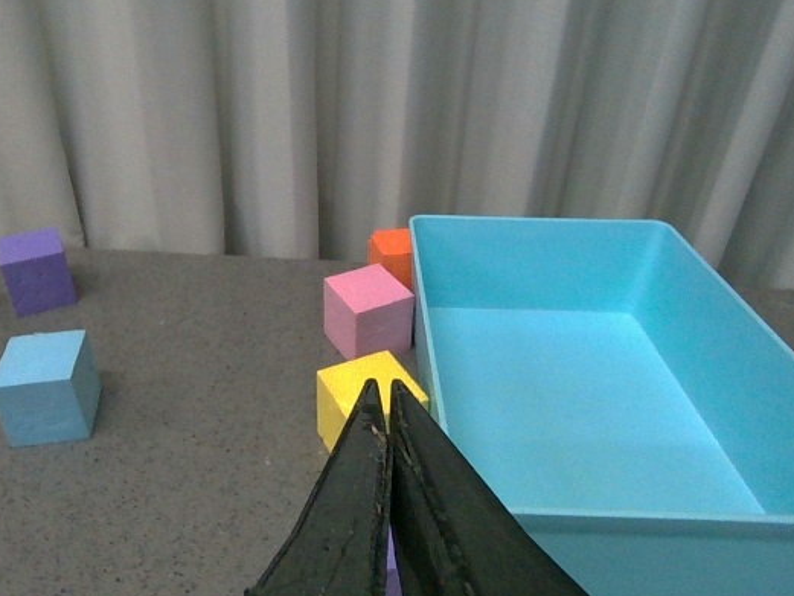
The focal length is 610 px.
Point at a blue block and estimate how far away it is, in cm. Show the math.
Position in the image: (44, 387)
Edges: (37, 333), (50, 441)
Size in pixels = sqrt((50 - 37)**2 + (441 - 333)**2) = 109 px
Real size ~ 8.2 cm
Depth = focal length * real size / size in pixels = 610 * 8.2 / 109 = 45.9 cm
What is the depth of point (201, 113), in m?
0.642
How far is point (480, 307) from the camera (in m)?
0.619
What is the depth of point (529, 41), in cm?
59.4
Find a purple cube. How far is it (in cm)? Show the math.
Position in the image: (34, 265)
Edges: (24, 232), (46, 310)
Size in pixels = sqrt((46 - 24)**2 + (310 - 232)**2) = 81 px
Real size ~ 8.4 cm
Depth = focal length * real size / size in pixels = 610 * 8.4 / 81 = 63.3 cm
